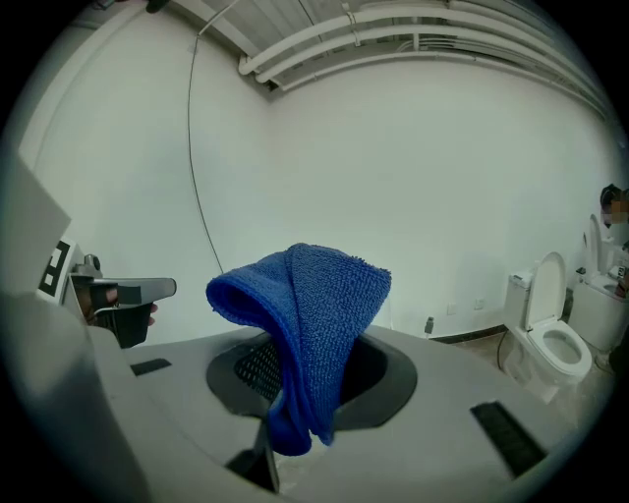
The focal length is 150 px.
- Determine whether the cloth at [306, 317] is positioned at a distance of less than 5cm from the camera.
a) No b) Yes
- a
- Estimate, in the real 3D scene, the distance from the surface at [292, 192] to the cloth at [306, 317].
a) 124.7cm b) 68.9cm c) 38.1cm d) 225.7cm
- a
- Looking at this photo, what's the depth of the surface at [221, 188]?
a) 70.2cm b) 26.5cm c) 43.1cm
- a
- If you stretched a string from the surface at [272, 303] straight to the surface at [290, 219], how long would it be?
a) 69.3cm b) 122.3cm
- b
- Which has the lower depth value, the surface at [272, 303] or the surface at [290, 219]?
a) the surface at [272, 303] b) the surface at [290, 219]
- a
- How much farther than the surface at [290, 292] is the surface at [432, 227] from the camera?
a) 129.6cm b) 76.5cm
- b
- Estimate the distance from the camera to the surface at [406, 130].
a) 120.3cm b) 78.6cm
- b
